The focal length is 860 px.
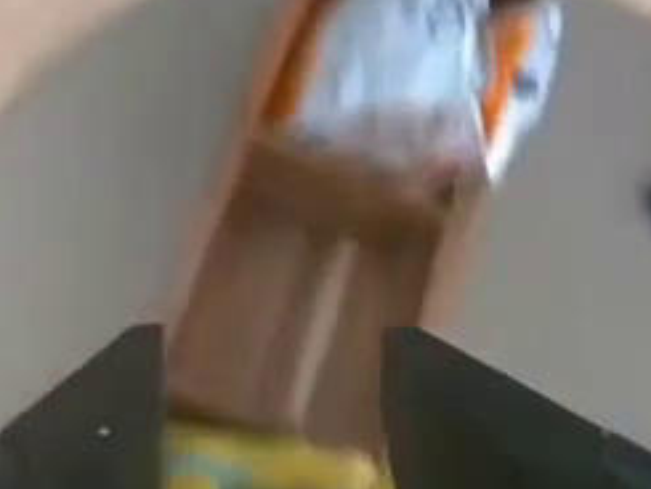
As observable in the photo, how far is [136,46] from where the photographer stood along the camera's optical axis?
0.306 metres

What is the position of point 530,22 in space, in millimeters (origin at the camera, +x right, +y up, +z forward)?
(61, 68, 273)

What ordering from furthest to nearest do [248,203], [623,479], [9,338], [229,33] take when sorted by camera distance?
[229,33]
[248,203]
[9,338]
[623,479]

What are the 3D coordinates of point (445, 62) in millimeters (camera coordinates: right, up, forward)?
(31, 49, 236)

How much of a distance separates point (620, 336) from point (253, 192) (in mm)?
143

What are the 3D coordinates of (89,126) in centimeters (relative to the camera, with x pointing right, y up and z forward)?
(-8.3, 4.1, 29.1)

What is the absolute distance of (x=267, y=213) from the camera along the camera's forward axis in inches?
11.49

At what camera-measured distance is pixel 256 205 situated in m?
0.291

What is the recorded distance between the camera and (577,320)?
1.057 ft

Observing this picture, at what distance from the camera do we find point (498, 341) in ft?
1.021

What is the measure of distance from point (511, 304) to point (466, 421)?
0.238 m

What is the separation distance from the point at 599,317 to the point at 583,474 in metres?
0.264

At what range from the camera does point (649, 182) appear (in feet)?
1.151

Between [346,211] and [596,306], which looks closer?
[346,211]

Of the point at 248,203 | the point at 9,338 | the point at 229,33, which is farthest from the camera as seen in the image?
the point at 229,33

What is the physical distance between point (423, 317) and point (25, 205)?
0.133 meters

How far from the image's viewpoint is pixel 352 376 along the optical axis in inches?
11.06

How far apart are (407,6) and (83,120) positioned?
11.7cm

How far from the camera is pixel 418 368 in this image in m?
0.096

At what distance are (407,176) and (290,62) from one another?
0.170 feet

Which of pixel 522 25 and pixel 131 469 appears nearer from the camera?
pixel 131 469

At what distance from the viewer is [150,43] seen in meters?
0.308
